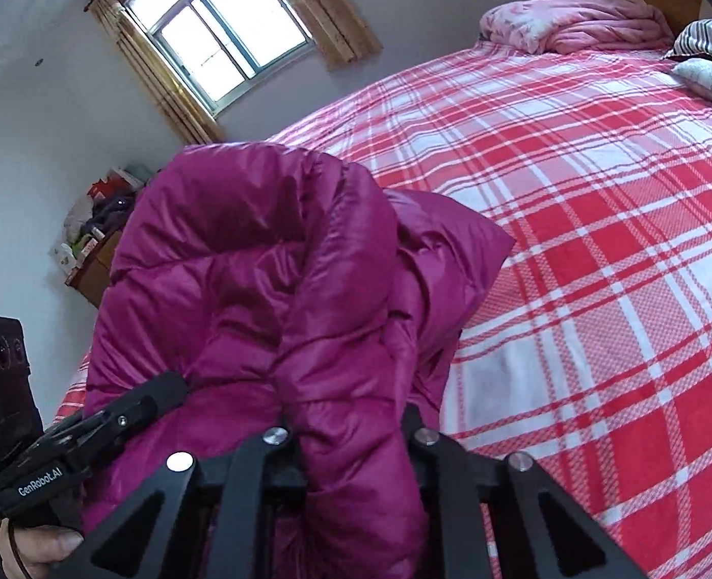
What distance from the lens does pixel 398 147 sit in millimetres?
414

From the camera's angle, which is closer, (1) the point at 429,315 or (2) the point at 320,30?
(1) the point at 429,315

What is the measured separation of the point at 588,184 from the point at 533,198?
0.179 feet

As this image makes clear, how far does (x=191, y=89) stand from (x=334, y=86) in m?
1.107

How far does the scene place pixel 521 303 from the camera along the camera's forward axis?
167 mm

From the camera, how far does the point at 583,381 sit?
0.118 metres

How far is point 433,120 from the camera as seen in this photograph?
0.433 meters

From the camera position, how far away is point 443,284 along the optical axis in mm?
125

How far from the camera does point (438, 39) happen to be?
141.9 cm

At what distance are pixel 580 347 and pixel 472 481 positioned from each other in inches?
4.53

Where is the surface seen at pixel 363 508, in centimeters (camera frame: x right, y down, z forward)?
(0.2, 5.3, 6.2)

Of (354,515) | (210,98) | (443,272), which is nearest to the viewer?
(354,515)

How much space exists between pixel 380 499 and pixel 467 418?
3.75 inches

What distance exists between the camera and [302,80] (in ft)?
5.696

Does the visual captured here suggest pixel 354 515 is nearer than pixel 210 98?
Yes

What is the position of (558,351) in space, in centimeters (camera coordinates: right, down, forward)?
(10.7, 3.2, 13.6)

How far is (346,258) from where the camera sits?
0.102m

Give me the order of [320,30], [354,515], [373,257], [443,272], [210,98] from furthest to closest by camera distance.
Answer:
1. [210,98]
2. [320,30]
3. [443,272]
4. [373,257]
5. [354,515]

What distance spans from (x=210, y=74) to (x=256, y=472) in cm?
261.7

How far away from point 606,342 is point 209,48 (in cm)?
263.2

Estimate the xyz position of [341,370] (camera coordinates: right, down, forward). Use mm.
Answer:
(-4, 23, 87)

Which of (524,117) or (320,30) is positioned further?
(320,30)

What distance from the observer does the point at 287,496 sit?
68mm
